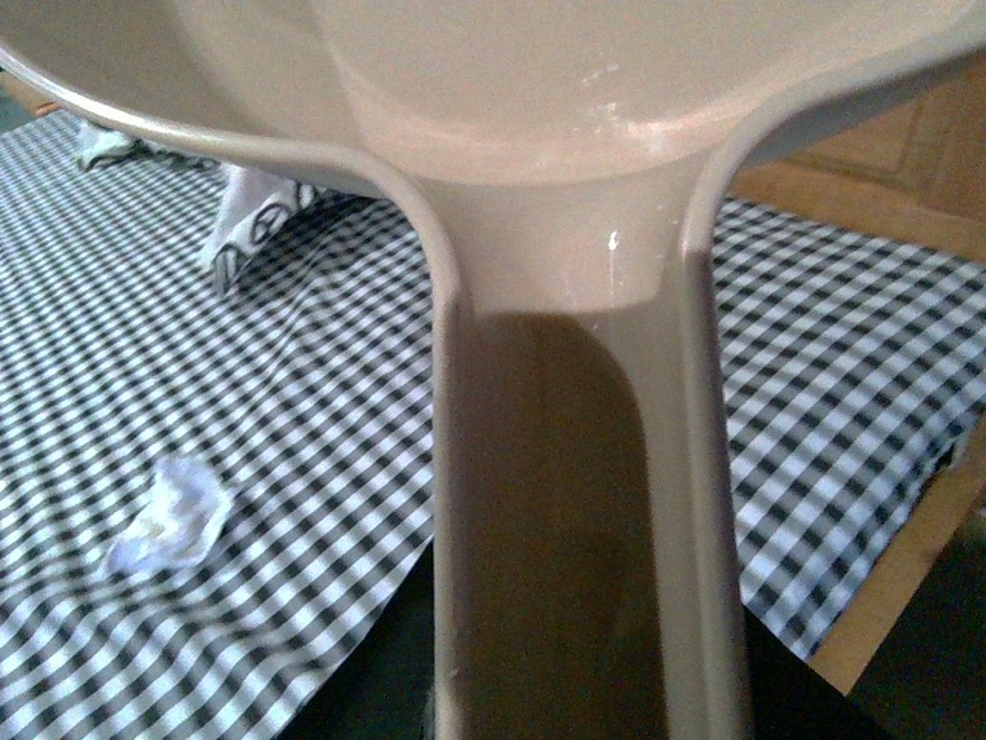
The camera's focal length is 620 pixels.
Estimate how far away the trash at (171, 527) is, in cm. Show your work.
True span ≈ 8.1 cm
Edge pixels: (146, 574), (207, 465)
Span in pixels = √((207 - 146)² + (574 - 465)²) = 125 px
Distance = focal length × true span / span in pixels = 620 × 8.1 / 125 = 40.2 cm
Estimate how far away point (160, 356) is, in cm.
54.7
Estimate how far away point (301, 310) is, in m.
0.557
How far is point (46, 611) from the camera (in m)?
0.384
